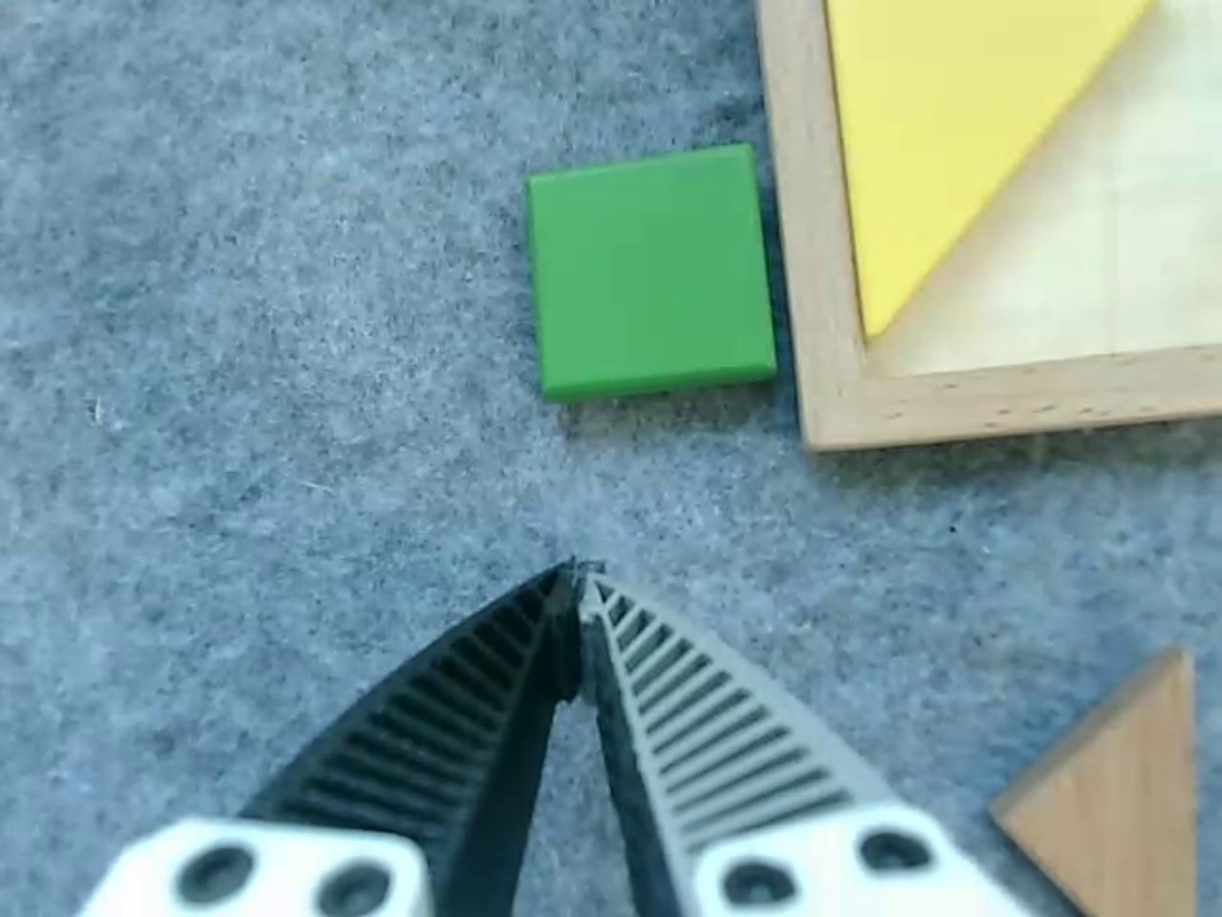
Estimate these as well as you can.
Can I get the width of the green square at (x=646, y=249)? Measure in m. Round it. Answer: 0.03 meters
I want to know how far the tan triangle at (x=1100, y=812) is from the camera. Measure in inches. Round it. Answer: 4 inches
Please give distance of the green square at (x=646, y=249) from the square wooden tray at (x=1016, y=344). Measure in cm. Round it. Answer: 5 centimeters
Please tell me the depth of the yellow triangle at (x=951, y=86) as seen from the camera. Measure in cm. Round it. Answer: 12 centimeters
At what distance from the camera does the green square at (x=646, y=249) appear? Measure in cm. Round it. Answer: 12 centimeters
